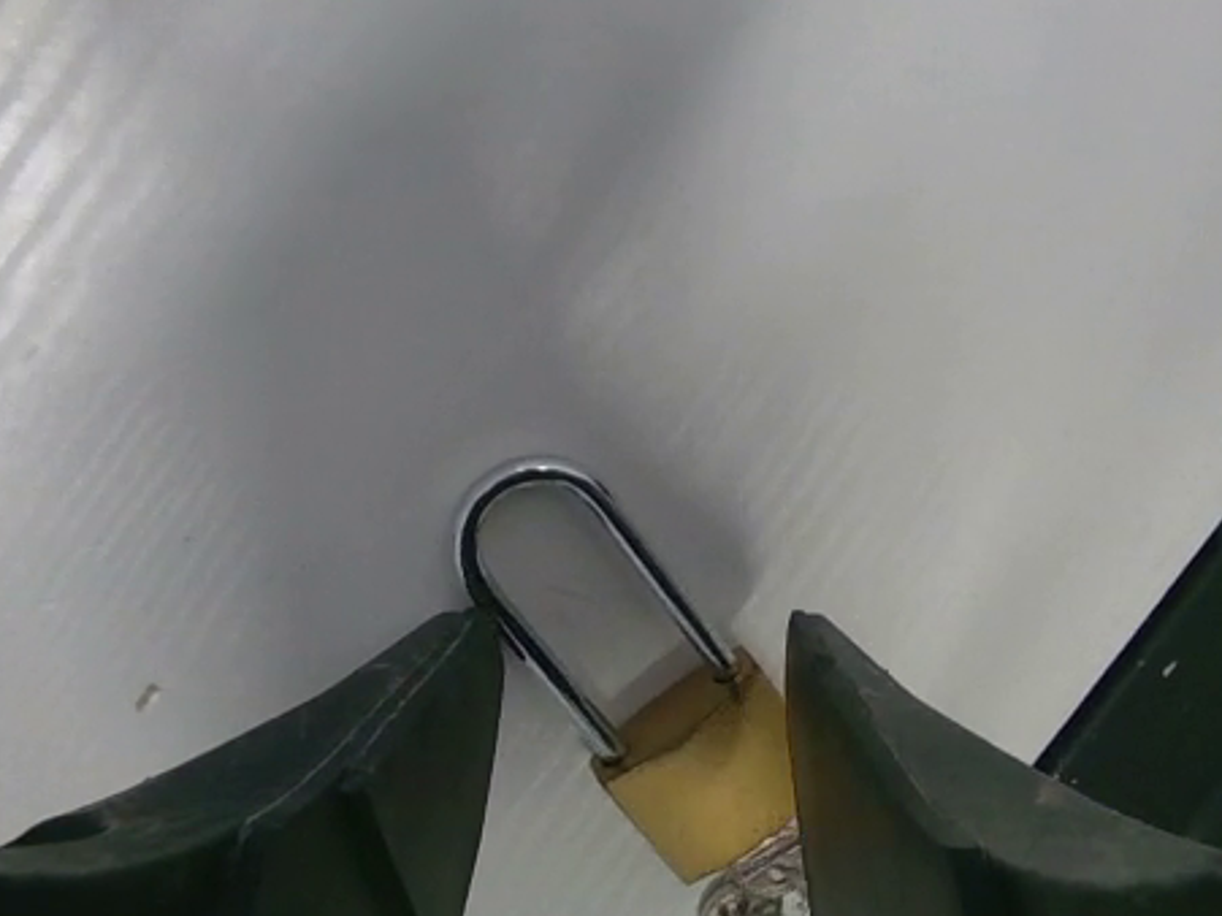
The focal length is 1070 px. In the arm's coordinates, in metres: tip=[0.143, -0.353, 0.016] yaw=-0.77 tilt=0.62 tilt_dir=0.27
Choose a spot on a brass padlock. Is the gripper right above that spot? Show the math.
Brass padlock: at (694, 765)
Spot straight below the gripper: (619, 604)
Gap right in the image ≈ 0.007 m
Gap up in the image ≈ -0.022 m
Image right, in the arm's axes = (cos(yaw), sin(yaw)) = (cos(-0.77), sin(-0.77)) = (0.718, -0.696)
Image up, in the arm's axes = (-sin(yaw), cos(yaw)) = (0.696, 0.718)
Move = gap right × image right + gap up × image up = 0.007 × (0.718, -0.696) + (-0.022) × (0.696, 0.718) = (-0.010, -0.021) m
New position = tip + move = (0.143, -0.353) + (-0.010, -0.021) = (0.133, -0.374) m
Length of the move = √((-0.010)² + (-0.021)²) = 0.023 m
Lined up (within 0.02 m)? 0.023 ≥ 0.02, so no
